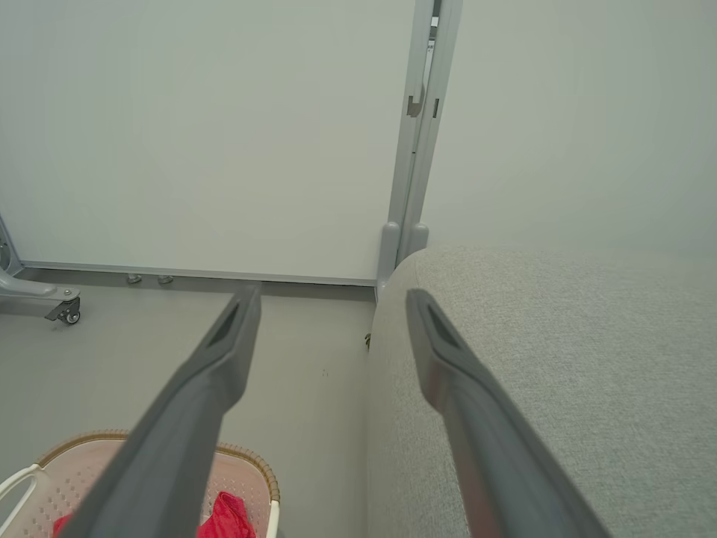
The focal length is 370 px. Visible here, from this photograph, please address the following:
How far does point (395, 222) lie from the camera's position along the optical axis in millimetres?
857

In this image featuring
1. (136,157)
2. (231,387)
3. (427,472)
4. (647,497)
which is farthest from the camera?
(136,157)

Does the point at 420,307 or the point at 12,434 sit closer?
the point at 420,307

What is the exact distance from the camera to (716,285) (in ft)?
1.452

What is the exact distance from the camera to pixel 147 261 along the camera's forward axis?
0.874 m

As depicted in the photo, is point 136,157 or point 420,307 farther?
point 136,157

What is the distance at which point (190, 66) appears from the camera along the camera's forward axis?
0.670 m

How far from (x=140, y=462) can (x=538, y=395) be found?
0.300 meters

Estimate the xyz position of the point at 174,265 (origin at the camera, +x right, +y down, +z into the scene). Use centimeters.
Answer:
(-46.8, -0.8, 88.5)

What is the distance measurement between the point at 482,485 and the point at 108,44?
2.924 feet

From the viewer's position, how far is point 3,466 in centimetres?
50.3

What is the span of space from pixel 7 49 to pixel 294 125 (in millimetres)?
587

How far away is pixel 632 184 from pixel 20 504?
3.794ft

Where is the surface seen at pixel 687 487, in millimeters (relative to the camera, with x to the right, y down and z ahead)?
(198, 132, 231)

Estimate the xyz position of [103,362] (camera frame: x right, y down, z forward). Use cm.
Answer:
(-53.1, 19.7, 70.3)

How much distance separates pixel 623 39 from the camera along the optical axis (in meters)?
0.690

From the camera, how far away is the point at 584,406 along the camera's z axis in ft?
0.926

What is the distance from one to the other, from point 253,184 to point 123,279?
506 mm

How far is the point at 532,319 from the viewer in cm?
36.9

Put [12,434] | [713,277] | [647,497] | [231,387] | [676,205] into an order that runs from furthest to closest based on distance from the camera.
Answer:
[676,205] > [12,434] > [713,277] > [647,497] > [231,387]

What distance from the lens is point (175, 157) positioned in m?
0.753

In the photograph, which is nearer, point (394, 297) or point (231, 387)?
point (231, 387)

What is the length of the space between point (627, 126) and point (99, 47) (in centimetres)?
104.7
